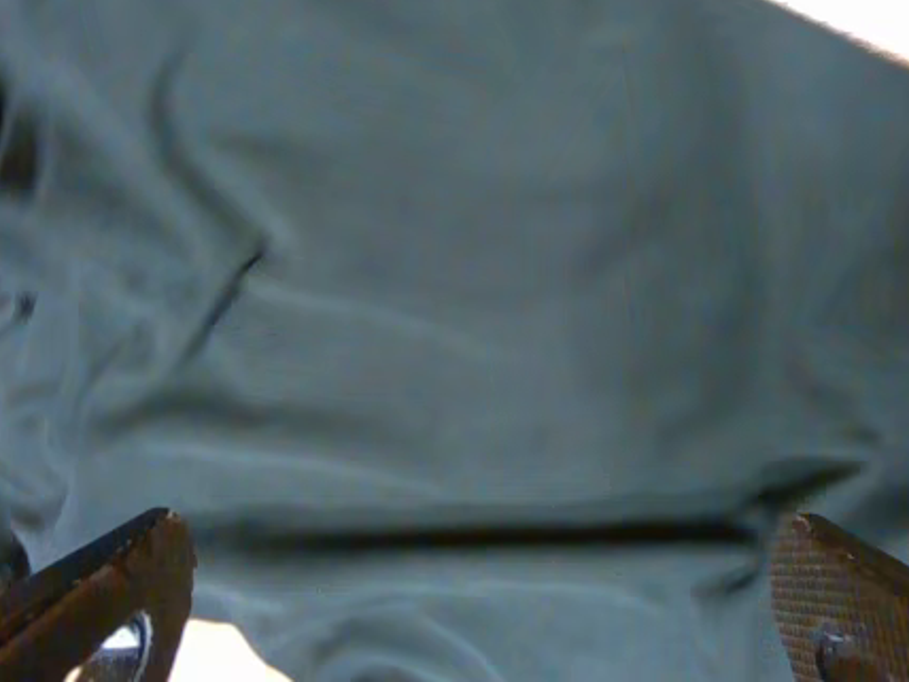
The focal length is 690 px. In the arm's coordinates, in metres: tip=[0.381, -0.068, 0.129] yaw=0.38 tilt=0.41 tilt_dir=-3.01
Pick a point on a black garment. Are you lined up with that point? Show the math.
Black garment: pixel (512, 270)
Spot straight below the gripper: (654, 279)
Offset right in the picture ≈ -0.048 m
Offset up in the picture ≈ -0.004 m
Picture right, in the arm's axes = (cos(yaw), sin(yaw)) = (cos(0.38), sin(0.38)) = (0.929, 0.371)
Picture up, in the arm's axes = (-sin(yaw), cos(yaw)) = (-0.371, 0.929)
Move = offset right * picture right + offset up * picture up = -0.048 * (0.929, 0.371) + (-0.004) * (-0.371, 0.929) = (-0.043, -0.022) m
New position = tip + move = (0.381, -0.068) + (-0.043, -0.022) = (0.338, -0.090) m
Length of the move = sqrt((-0.043)^2 + (-0.022)^2) = 0.048 m
Lined up (within 0.02 m)? 0.048 >= 0.02, so no
